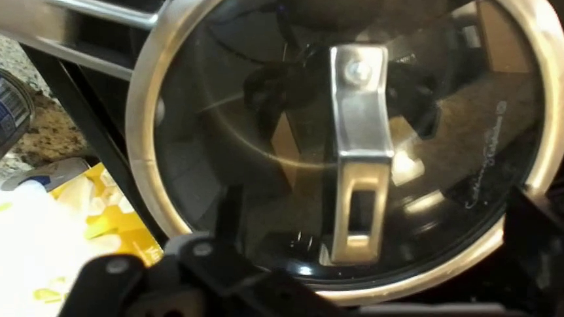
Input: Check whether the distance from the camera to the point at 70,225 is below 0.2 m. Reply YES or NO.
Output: NO
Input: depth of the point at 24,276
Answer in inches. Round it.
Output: I'd estimate 16 in.
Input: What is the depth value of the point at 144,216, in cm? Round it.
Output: The depth is 37 cm.
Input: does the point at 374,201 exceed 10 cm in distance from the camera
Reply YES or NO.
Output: YES
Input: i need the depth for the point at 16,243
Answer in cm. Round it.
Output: Estimated at 38 cm.
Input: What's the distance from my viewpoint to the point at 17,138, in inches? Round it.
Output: 14 in.
